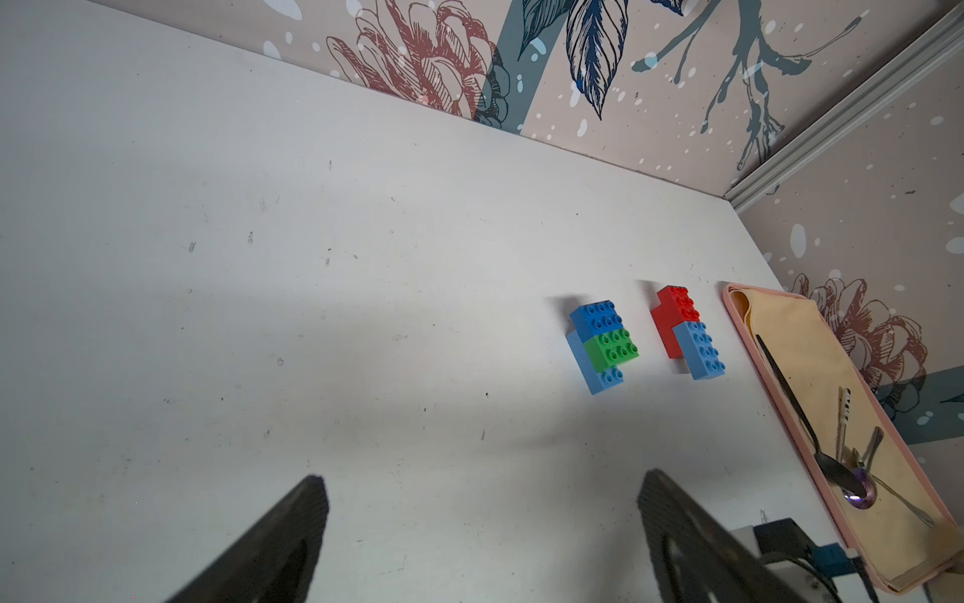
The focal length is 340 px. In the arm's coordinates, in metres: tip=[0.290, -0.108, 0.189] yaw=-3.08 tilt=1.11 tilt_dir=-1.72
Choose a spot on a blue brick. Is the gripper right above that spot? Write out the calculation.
Blue brick: pixel (701, 355)
Where the gripper would land: (376, 519)
Offset right in the picture ~ 0.337 m
Offset up in the picture ~ 0.157 m
Picture right, in the arm's axes = (cos(yaw), sin(yaw)) = (cos(-3.08), sin(-3.08)) = (-0.998, -0.062)
Picture up, in the arm's axes = (-sin(yaw), cos(yaw)) = (0.062, -0.998)
Move = offset right * picture right + offset up * picture up = 0.337 * (-0.998, -0.062) + 0.157 * (0.062, -0.998) = (-0.327, -0.178) m
New position = tip + move = (0.290, -0.108) + (-0.327, -0.178) = (-0.037, -0.286) m
Distance to move = sqrt((-0.327)**2 + (-0.178)**2) = 0.372 m
Lined up (within 0.02 m)? 0.372 >= 0.02, so no
